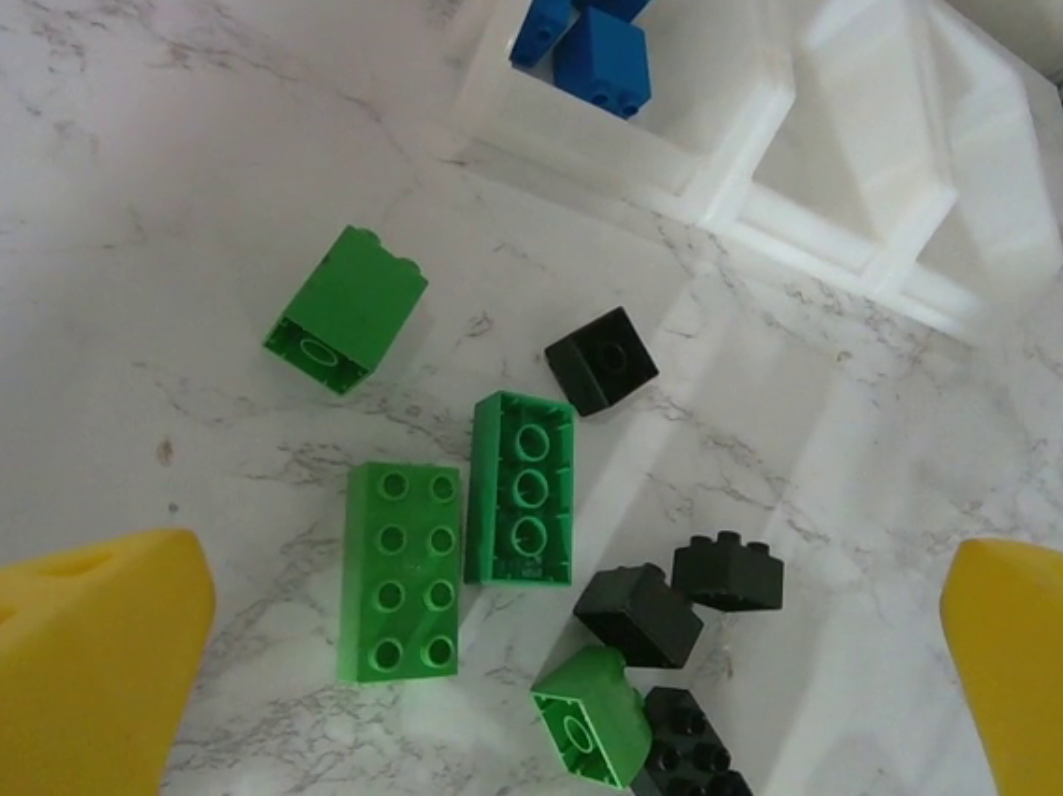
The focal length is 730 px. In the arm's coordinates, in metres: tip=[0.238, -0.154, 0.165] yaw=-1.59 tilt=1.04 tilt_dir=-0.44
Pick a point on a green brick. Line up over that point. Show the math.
Green brick: pixel (398, 604)
Spot straight below the gripper: (277, 605)
Offset right in the picture: about 0.028 m
Offset up in the picture: about 0.001 m
Picture right, in the arm's axes = (cos(yaw), sin(yaw)) = (cos(-1.59), sin(-1.59)) = (-0.019, -1.000)
Picture up, in the arm's axes = (-sin(yaw), cos(yaw)) = (1.000, -0.019)
Move = offset right * picture right + offset up * picture up = 0.028 * (-0.019, -1.000) + 0.001 * (1.000, -0.019) = (0.000, -0.028) m
Goal = tip + move = (0.238, -0.154) + (0.000, -0.028) = (0.238, -0.182) m
Length of the move = sqrt(0.000^2 + (-0.028)^2) = 0.028 m
Lined up before the move (within 0.02 m)? 0.028 >= 0.02, so no
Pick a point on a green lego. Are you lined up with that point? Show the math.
Green lego: pixel (337, 329)
Spot straight below the gripper: (277, 605)
Offset right in the picture: about -0.003 m
Offset up in the picture: about 0.077 m
Picture right, in the arm's axes = (cos(yaw), sin(yaw)) = (cos(-1.59), sin(-1.59)) = (-0.019, -1.000)
Picture up, in the arm's axes = (-sin(yaw), cos(yaw)) = (1.000, -0.019)
Move = offset right * picture right + offset up * picture up = -0.003 * (-0.019, -1.000) + 0.077 * (1.000, -0.019) = (0.077, 0.002) m
Goal = tip + move = (0.238, -0.154) + (0.077, 0.002) = (0.315, -0.152) m
Length of the move = sqrt(0.077^2 + 0.002^2) = 0.077 m
Lined up (within 0.02 m)? 0.077 >= 0.02, so no
